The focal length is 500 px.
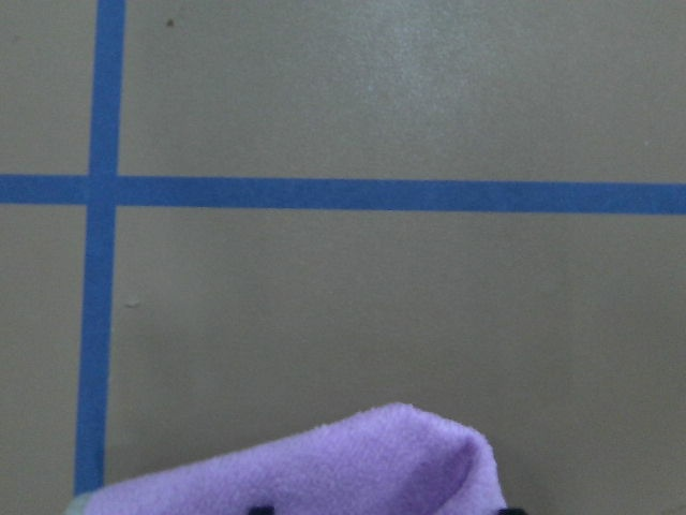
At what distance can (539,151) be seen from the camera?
0.527 feet

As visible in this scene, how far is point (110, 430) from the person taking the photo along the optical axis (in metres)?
0.163

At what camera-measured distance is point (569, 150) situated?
0.160 meters

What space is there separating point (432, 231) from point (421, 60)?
5.6 centimetres

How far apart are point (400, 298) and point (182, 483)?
8.4 centimetres

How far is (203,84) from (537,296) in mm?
130

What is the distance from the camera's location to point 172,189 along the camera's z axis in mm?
165

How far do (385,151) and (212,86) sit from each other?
0.202 ft

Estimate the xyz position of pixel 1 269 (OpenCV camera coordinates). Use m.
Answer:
(-0.115, 0.005, 0.165)

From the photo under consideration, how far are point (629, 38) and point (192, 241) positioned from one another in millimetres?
158

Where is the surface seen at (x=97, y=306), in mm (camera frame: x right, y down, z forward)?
(-82, 17, 164)

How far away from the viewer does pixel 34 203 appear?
0.544ft

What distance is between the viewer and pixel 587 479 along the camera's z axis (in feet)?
0.517

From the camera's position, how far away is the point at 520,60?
6.36 inches

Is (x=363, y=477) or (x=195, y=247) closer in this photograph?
(x=363, y=477)

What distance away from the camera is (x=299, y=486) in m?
0.139

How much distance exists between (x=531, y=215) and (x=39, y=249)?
0.534 ft

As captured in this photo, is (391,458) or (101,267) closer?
(391,458)

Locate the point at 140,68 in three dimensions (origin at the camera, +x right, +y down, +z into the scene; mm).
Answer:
(-68, -63, 166)

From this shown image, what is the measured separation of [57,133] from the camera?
0.166 m

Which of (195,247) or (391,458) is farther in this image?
(195,247)
